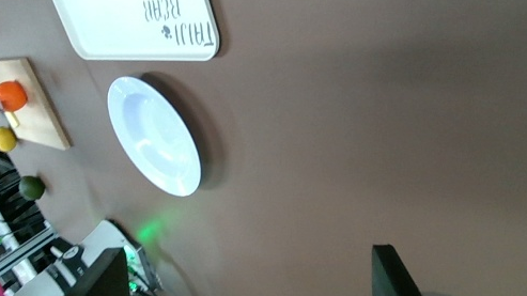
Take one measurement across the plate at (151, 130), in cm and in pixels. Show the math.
Physical size ≈ 21.5 cm
Edge pixels: (113, 82), (194, 190)
Apparent size = √((194 - 113)² + (190 - 82)²) = 135 px
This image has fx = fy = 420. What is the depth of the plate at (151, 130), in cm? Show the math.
Distance = focal length · physical size / apparent size = 420 · 21.5 / 135 = 66.9 cm
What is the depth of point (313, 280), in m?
0.627
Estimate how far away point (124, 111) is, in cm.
69.9
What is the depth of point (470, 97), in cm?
35.6
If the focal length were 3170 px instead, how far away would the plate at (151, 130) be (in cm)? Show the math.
Distance = focal length · physical size / apparent size = 3170 · 21.5 / 135 = 504.9 cm
